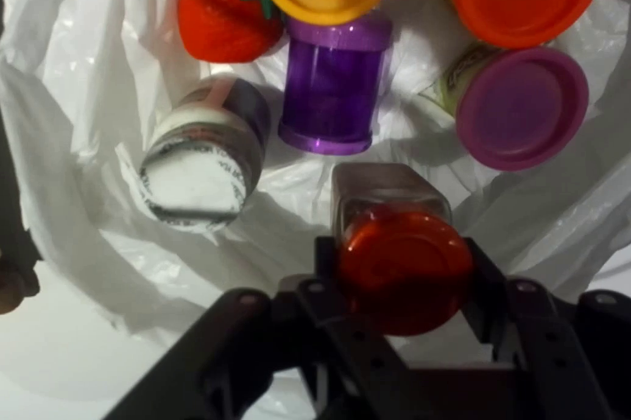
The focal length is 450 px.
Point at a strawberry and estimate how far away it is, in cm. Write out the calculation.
Location: (223, 24)
Endpoints: (178, 22), (281, 22)
Size in the image = 281 - 178 = 103 px
True size ≈ 4.2 cm
Depth = focal length * true size / size in the image = 450 * 4.2 / 103 = 18.3 cm
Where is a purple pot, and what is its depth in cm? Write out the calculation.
Location: (331, 94)
Endpoints: (286, 78), (381, 85)
Size in the image = sqrt((381 - 286)^2 + (85 - 78)^2) = 95 px
True size ≈ 4.2 cm
Depth = focal length * true size / size in the image = 450 * 4.2 / 95 = 19.9 cm
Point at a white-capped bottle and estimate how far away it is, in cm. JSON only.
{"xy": [204, 154], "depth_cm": 15.7}
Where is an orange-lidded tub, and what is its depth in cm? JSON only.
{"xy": [521, 10], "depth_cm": 16.2}
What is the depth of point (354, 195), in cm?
17.4
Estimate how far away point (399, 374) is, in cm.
8.4
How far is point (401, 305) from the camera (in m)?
0.146
